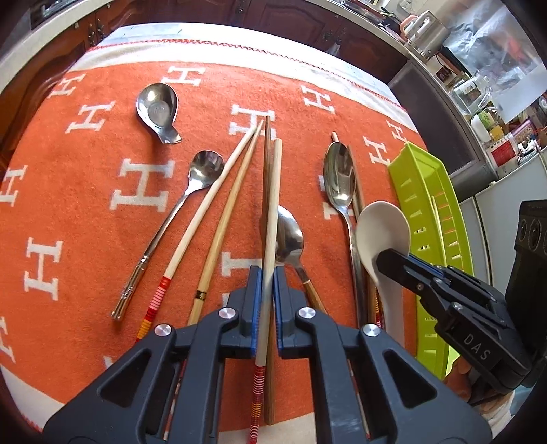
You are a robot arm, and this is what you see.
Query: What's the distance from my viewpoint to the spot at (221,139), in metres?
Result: Approx. 0.174 metres.
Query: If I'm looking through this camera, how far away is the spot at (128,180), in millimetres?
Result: Approx. 135 millimetres.
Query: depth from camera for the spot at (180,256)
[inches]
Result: Approx. 5.0 inches.
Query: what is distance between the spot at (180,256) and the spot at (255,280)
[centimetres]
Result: Approx. 5.6 centimetres.
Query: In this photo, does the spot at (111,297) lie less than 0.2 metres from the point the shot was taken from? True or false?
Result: True.
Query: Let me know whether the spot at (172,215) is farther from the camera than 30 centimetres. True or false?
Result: False.
